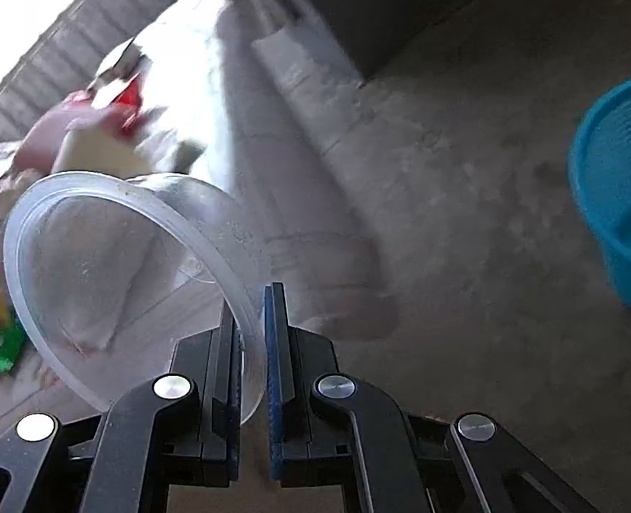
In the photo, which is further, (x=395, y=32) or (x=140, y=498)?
(x=395, y=32)

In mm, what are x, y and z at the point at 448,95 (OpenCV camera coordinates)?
(287, -327, 868)

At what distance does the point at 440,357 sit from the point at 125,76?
59.8 cm

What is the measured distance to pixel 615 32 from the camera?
67.8 cm

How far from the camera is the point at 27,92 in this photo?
6.140 feet

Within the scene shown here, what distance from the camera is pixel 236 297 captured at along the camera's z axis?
4.13 inches

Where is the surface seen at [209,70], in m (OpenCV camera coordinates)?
(-0.099, -0.176, 0.392)

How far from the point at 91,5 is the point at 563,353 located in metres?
2.319

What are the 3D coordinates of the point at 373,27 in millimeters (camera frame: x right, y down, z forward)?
(154, -544, 973)

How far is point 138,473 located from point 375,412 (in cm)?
4.2

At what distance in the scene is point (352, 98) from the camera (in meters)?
1.038

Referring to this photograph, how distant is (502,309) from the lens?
0.607 meters

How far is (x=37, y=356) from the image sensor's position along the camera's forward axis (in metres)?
0.288

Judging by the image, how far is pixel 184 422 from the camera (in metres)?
0.078

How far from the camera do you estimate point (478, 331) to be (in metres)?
0.612

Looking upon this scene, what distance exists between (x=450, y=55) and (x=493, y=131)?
0.913 feet

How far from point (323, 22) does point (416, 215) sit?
0.503 m

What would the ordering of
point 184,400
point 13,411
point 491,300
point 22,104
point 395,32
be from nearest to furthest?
1. point 184,400
2. point 13,411
3. point 491,300
4. point 395,32
5. point 22,104

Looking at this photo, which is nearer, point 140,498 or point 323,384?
point 140,498

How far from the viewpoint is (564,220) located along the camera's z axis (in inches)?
23.99

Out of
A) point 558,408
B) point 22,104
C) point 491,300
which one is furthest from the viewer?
point 22,104

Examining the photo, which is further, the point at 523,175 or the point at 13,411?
the point at 523,175

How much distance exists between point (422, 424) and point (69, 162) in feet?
0.911
